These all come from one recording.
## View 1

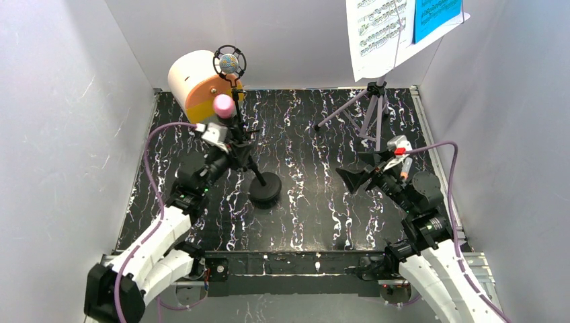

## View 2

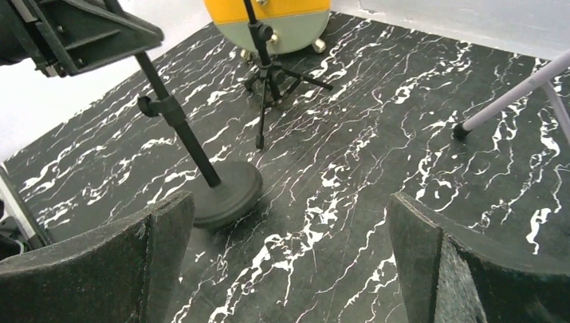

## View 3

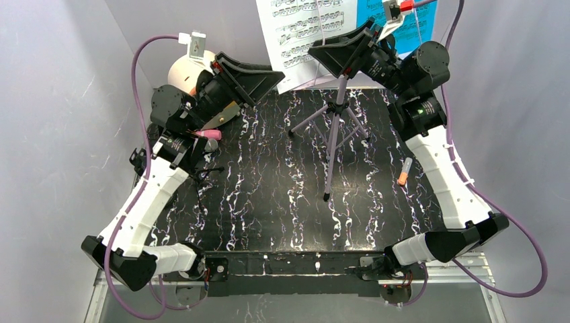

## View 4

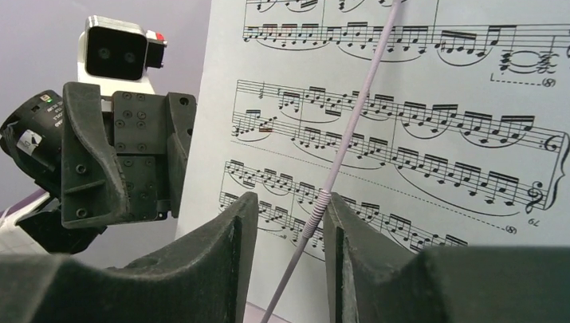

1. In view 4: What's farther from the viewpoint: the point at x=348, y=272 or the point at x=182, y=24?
the point at x=182, y=24
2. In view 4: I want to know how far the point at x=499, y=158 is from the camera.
0.106 metres
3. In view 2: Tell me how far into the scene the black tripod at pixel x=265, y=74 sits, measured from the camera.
0.533 metres
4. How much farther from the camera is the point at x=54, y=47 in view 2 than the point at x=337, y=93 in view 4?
0.162 metres
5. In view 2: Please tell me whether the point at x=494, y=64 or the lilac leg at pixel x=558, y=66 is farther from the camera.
the point at x=494, y=64
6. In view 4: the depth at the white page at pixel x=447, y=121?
0.118 metres
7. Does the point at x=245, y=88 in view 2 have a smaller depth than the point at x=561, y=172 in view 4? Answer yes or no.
no
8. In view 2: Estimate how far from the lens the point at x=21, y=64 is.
0.670 metres
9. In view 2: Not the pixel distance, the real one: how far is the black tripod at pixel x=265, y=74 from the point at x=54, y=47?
0.281 metres
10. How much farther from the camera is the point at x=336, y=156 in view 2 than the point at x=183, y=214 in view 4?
0.272 metres
